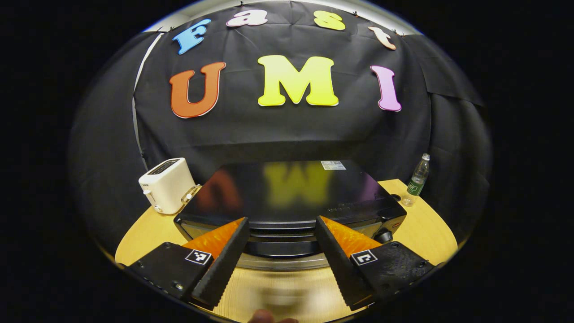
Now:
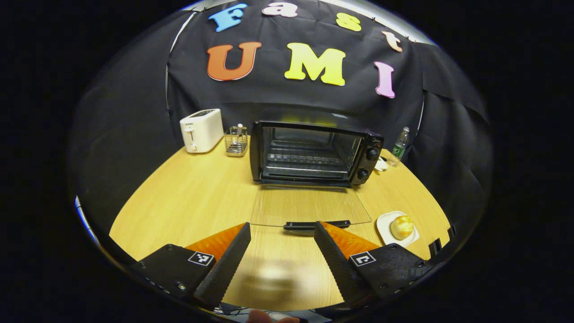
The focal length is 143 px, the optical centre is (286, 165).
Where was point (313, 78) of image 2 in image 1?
[296, 100]
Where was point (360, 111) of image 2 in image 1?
[362, 137]
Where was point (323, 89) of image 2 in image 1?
[312, 114]
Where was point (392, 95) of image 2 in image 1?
[398, 107]
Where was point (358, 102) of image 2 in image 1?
[359, 124]
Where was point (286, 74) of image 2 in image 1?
[260, 101]
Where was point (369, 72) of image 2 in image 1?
[366, 81]
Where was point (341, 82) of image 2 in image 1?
[334, 101]
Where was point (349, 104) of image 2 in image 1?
[347, 129]
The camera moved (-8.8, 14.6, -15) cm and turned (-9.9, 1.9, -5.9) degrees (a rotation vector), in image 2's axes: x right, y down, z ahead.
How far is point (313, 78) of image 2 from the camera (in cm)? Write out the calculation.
Match in image 1: (296, 100)
Lens distortion: too large to triangulate
Depth by eye ≈ 63.8 cm
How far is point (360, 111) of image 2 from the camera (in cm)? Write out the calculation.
Match in image 1: (362, 137)
Lens distortion: too large to triangulate
Depth by eye ≈ 70.7 cm
